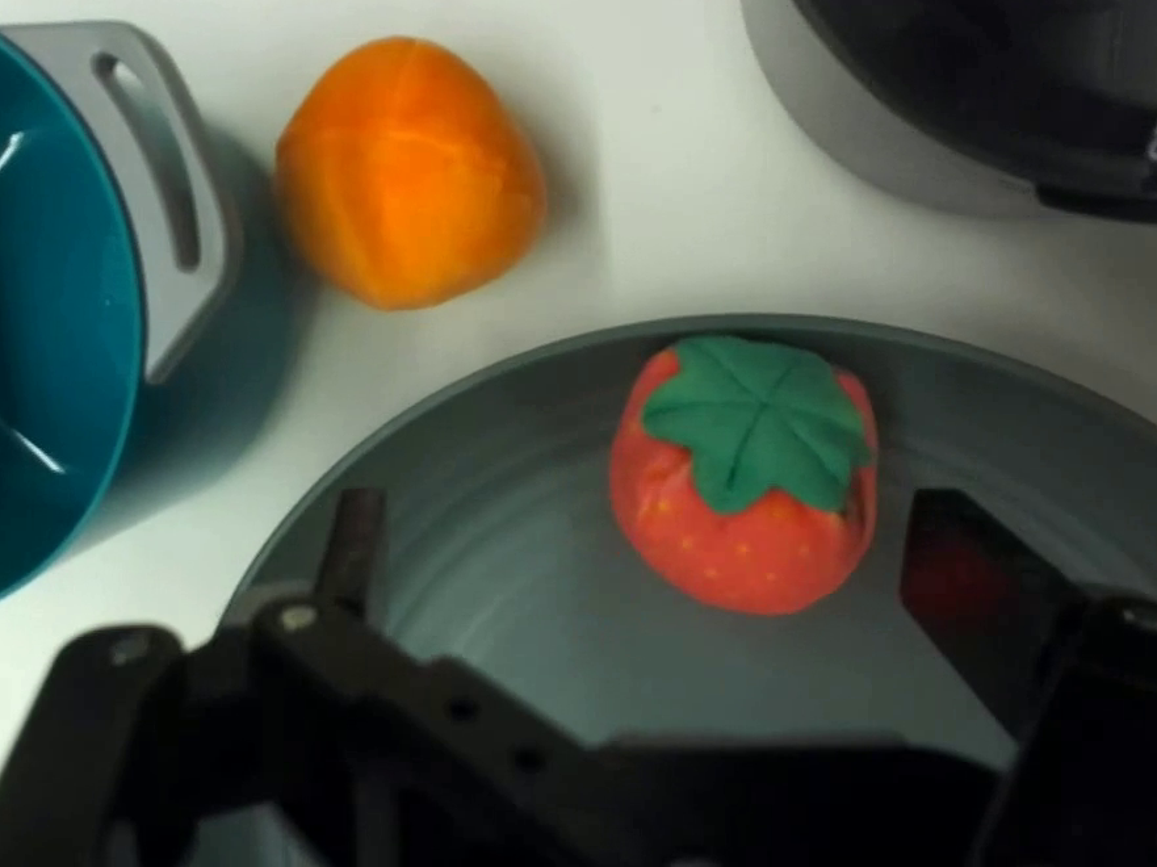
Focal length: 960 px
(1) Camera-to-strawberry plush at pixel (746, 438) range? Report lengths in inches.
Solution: Approximately 6.6 inches.
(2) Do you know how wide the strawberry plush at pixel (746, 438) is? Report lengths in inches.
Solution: Approximately 1.8 inches.
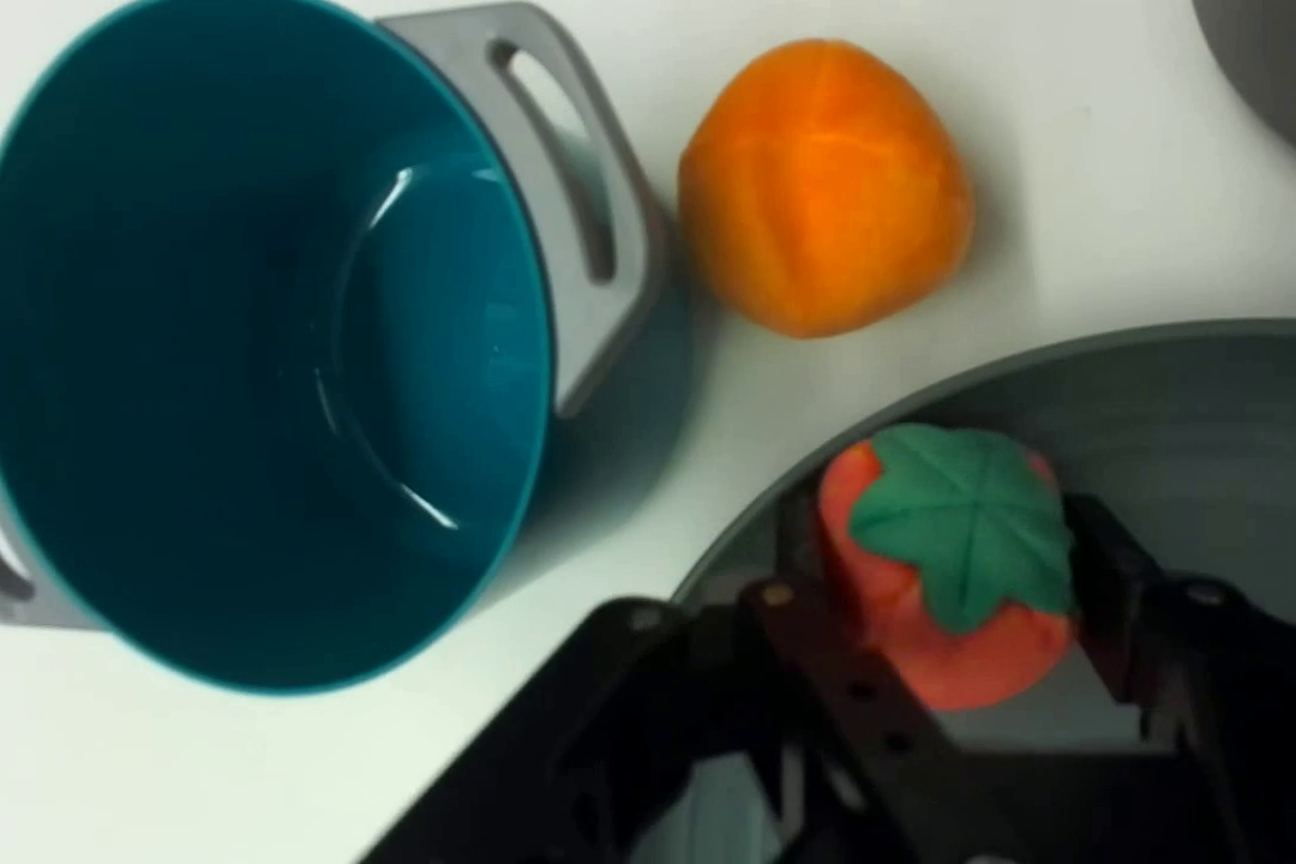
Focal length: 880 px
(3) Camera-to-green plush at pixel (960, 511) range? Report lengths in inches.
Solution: Approximately 5.7 inches.
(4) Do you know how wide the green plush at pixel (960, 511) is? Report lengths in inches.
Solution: Approximately 1.4 inches.
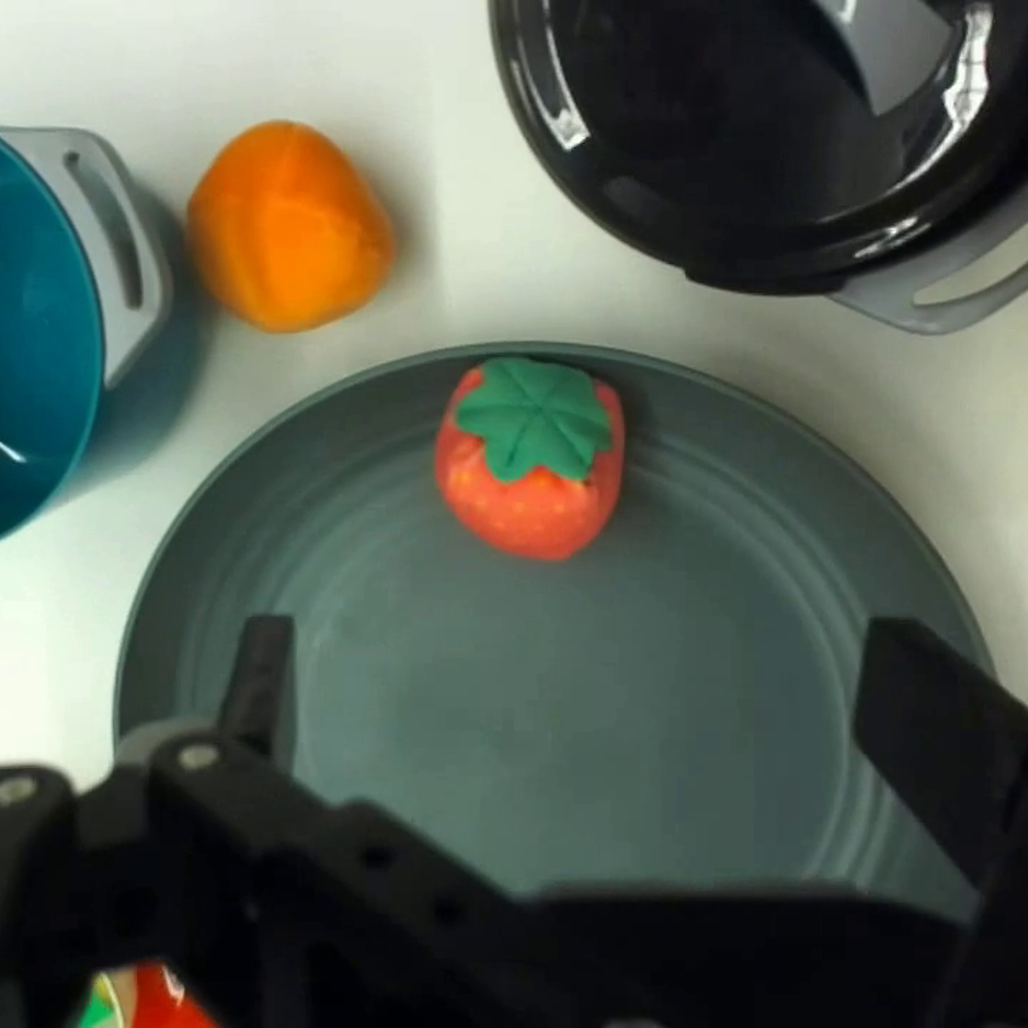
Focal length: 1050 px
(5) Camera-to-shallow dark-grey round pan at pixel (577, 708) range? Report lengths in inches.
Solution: Approximately 12.7 inches.
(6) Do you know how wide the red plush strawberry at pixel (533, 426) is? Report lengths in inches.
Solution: Approximately 1.9 inches.
